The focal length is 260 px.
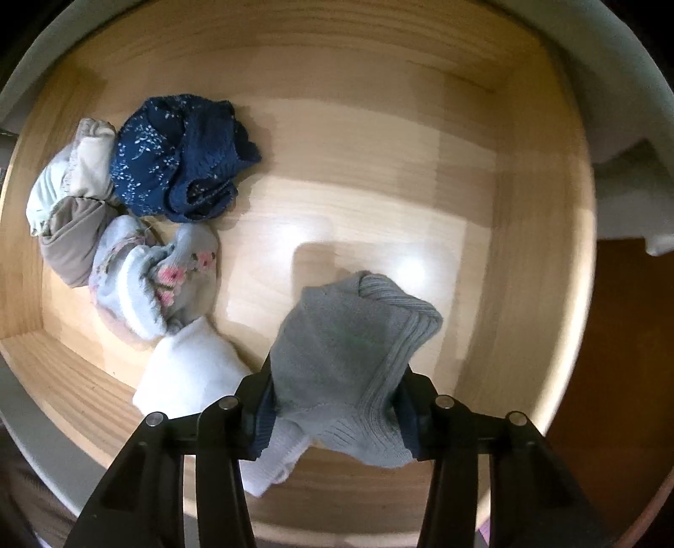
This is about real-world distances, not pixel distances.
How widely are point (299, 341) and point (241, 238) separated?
7.3cm

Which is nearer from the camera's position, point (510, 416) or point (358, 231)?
point (510, 416)

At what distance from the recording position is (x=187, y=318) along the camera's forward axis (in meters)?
0.127

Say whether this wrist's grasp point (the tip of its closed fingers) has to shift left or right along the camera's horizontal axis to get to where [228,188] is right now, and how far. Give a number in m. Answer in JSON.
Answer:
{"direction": "left", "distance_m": 0.057}

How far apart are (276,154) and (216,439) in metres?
0.133

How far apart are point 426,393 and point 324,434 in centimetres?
4.0

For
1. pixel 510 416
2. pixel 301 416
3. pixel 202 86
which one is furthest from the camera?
pixel 202 86

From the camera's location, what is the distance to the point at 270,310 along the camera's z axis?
13.6 centimetres

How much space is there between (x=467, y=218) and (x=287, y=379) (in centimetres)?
12.6

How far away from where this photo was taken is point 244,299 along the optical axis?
5.32 inches

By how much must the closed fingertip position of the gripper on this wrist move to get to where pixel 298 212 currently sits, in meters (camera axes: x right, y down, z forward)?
(-0.020, -0.074, 0.001)

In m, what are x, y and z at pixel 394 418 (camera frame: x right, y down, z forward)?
(0.022, 0.050, 0.087)

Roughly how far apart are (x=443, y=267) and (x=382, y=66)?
134mm

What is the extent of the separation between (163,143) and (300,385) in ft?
0.433

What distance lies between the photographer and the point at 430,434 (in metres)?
0.065

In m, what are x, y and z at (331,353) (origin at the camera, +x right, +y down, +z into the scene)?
(-0.001, 0.023, 0.087)

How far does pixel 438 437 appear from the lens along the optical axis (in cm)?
6.4

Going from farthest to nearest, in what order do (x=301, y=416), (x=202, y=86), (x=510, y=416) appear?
(x=202, y=86) → (x=301, y=416) → (x=510, y=416)

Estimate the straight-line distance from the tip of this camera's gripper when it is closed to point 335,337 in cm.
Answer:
4.6

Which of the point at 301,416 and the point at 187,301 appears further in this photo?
the point at 187,301

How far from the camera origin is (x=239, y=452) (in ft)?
0.198

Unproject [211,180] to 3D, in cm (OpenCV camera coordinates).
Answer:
(-6.3, -5.4, 11.5)

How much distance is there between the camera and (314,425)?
0.279 ft

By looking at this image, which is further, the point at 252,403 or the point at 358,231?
the point at 358,231

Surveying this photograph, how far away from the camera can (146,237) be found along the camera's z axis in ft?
0.385

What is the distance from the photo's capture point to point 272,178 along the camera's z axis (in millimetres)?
127
